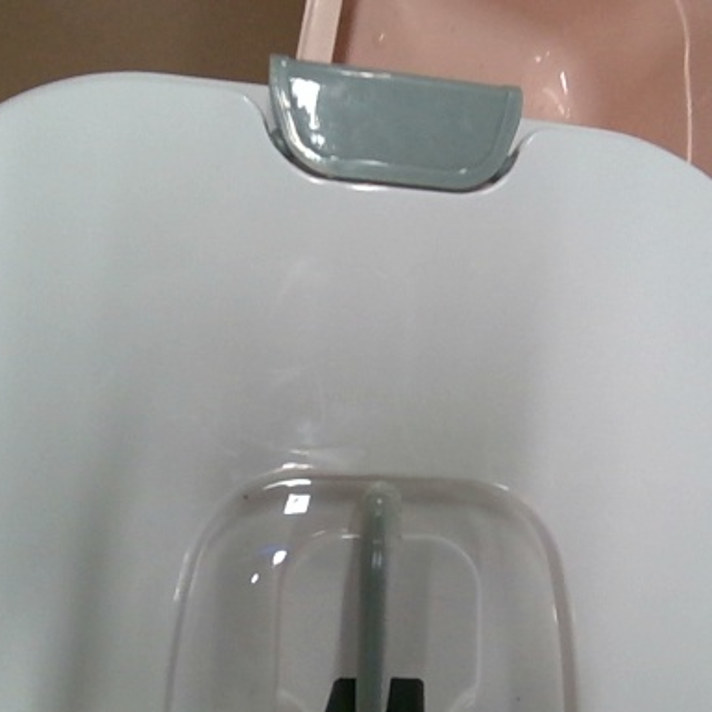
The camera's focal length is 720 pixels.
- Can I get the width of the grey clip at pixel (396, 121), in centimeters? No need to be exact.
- 3 centimeters
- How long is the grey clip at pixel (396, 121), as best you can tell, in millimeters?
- 60 millimeters
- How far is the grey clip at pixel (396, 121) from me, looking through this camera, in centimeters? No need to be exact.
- 18 centimeters
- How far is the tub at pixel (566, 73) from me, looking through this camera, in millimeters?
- 453 millimeters
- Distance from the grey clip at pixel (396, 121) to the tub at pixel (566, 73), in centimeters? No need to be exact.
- 33 centimeters
